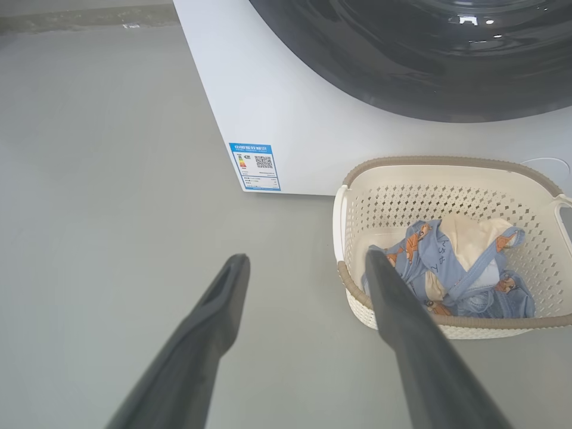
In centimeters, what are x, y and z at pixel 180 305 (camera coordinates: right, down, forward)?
(-15.3, 13.4, 44.7)

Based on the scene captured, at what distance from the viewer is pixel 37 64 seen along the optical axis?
0.908 meters

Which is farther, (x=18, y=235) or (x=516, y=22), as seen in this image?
(x=18, y=235)

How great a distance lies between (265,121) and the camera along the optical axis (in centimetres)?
39.4

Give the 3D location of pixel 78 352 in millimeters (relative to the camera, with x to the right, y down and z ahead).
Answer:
(-285, 190, 425)

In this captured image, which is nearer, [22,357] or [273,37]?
[273,37]

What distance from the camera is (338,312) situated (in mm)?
413

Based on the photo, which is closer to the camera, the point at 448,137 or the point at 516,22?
the point at 516,22

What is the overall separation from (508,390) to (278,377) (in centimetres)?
28.3

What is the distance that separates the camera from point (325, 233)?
49.0cm

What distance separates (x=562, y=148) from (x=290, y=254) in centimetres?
41.5

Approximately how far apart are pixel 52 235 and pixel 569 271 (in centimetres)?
77.4

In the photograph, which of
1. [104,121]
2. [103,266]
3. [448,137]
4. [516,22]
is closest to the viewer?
[516,22]

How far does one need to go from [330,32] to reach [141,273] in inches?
17.14

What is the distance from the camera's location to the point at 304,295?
1.421 feet

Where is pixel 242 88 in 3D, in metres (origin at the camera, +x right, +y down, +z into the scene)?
(-0.052, -0.153, 0.358)

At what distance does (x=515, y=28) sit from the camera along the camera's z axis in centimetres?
24.2

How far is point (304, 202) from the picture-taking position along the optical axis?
0.531 metres

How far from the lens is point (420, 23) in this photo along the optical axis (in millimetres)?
260

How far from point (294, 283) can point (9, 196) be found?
59.9 centimetres

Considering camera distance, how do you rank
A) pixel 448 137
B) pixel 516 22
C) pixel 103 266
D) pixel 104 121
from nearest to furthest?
pixel 516 22 → pixel 448 137 → pixel 103 266 → pixel 104 121

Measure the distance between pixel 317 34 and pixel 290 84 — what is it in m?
0.080

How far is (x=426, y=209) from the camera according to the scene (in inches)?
17.43
